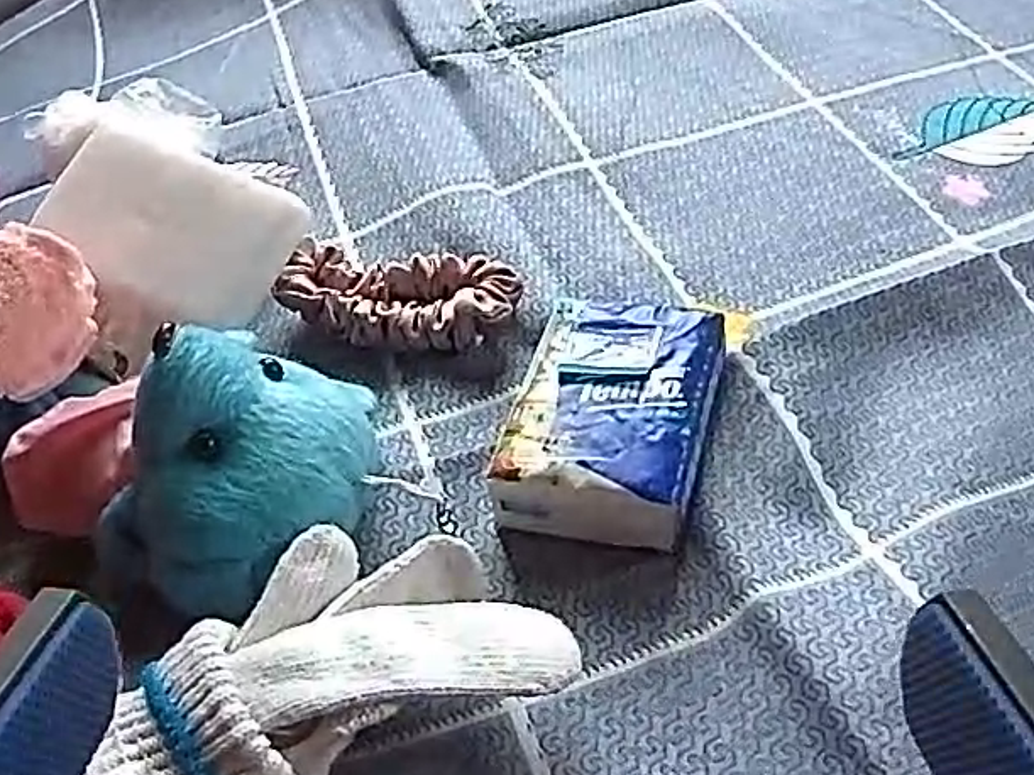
Pushing it away from the image centre, which direction does the glove go: right or left?
A. left
B. right
Answer: A
If a second camera were placed far out along the first camera's view direction, facing back at it, which object would it see as closer, the hair scrunchie or the glove?
A. the hair scrunchie
B. the glove
Answer: A
To put a marker next to the glove on the side nearest the tissue pack, should it go on the left or right of the glove in the photo?
A. left
B. right
Answer: B
Dragging a cursor across the photo from the left edge to the right edge, which would it pass first, the tissue pack or the hair scrunchie?
A. the tissue pack
B. the hair scrunchie
Answer: B
Would it be incorrect to say the glove sits farther from the lens than the hair scrunchie?
A. yes
B. no
Answer: A
